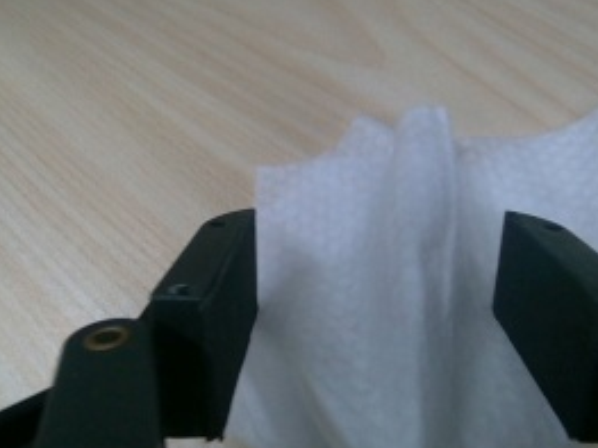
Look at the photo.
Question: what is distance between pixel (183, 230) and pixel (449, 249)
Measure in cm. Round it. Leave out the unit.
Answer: 6

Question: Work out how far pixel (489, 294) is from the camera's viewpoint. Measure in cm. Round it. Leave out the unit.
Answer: 9

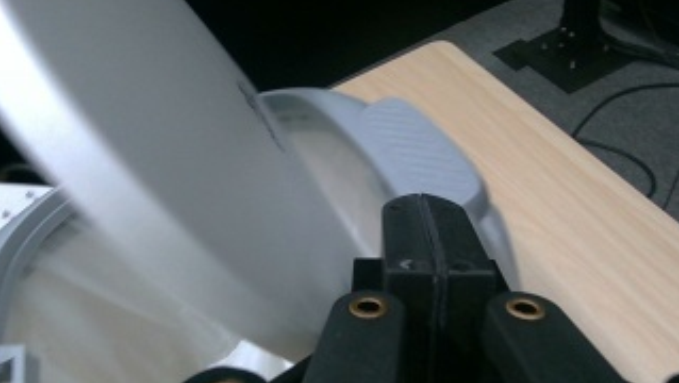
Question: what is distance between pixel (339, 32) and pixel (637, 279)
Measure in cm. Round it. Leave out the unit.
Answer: 125

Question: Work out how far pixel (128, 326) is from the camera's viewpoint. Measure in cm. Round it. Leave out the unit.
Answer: 24

